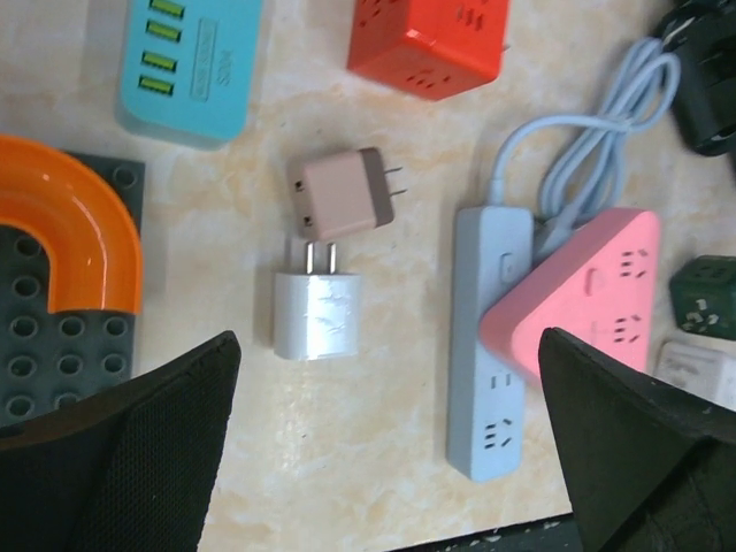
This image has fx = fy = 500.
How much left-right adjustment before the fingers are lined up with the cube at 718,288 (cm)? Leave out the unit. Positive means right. +27.7
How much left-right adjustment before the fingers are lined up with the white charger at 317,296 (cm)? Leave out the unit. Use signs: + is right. -3.7
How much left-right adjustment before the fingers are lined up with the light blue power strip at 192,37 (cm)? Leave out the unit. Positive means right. -8.2
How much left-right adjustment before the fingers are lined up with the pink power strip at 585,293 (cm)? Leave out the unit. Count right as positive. +11.4
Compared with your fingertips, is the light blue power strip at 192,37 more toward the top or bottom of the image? top
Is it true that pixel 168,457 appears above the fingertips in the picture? no
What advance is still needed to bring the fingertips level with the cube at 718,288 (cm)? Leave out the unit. 18.2
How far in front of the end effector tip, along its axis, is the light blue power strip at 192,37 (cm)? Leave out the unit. 12.2
